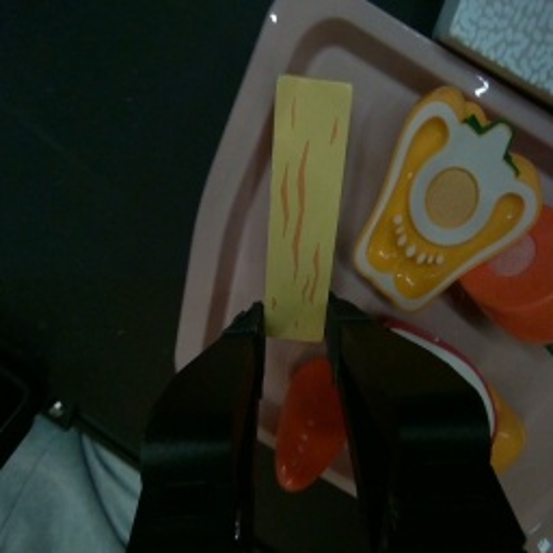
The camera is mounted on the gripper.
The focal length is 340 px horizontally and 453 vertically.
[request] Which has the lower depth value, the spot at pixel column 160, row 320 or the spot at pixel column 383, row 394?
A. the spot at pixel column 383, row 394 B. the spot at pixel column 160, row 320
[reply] A
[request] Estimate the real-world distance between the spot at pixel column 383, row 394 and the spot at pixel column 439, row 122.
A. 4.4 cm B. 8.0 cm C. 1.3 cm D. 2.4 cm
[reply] B
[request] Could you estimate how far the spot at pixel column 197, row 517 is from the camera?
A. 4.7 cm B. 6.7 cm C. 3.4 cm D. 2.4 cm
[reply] B
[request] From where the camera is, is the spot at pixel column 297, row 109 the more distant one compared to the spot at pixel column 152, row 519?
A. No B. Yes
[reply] B
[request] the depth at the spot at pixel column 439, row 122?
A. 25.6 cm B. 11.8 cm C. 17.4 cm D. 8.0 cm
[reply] B
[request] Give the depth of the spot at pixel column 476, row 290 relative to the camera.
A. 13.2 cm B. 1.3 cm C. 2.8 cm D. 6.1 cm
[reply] A
